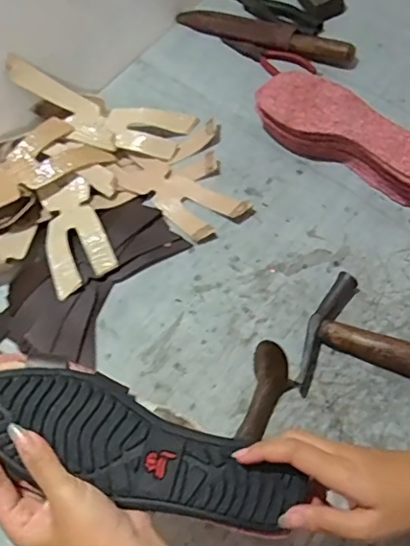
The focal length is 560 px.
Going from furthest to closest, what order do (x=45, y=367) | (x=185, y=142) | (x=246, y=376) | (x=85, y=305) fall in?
1. (x=185, y=142)
2. (x=85, y=305)
3. (x=246, y=376)
4. (x=45, y=367)

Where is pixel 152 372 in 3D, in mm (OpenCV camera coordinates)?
(-55, 111, 633)

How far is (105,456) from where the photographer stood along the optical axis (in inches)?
15.29

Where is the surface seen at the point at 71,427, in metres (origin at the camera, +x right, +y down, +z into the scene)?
(-0.088, 0.105, 0.394)

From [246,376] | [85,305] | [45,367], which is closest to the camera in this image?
[45,367]

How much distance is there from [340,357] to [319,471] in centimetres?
25.1

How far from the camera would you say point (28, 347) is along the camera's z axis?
65.9 cm

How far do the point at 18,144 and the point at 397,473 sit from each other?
59.8 cm

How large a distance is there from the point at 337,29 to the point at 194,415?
0.585 metres

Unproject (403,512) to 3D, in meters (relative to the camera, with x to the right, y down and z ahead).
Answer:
(0.129, 0.156, 0.346)

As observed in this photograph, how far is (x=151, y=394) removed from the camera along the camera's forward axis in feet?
2.038

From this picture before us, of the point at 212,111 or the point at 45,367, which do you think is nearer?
the point at 45,367

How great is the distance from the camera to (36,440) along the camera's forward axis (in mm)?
384

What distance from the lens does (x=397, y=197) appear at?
66.9 centimetres

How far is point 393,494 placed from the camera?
0.348 meters

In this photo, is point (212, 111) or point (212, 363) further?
point (212, 111)

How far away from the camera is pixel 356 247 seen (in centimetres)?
65.0

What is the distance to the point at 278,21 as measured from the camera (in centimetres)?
82.9

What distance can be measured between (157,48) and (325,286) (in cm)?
47.4

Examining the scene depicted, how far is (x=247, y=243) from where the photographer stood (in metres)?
0.687

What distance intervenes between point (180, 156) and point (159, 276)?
6.86 inches

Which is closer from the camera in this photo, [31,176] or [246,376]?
[246,376]

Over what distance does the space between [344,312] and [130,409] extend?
11.91 inches
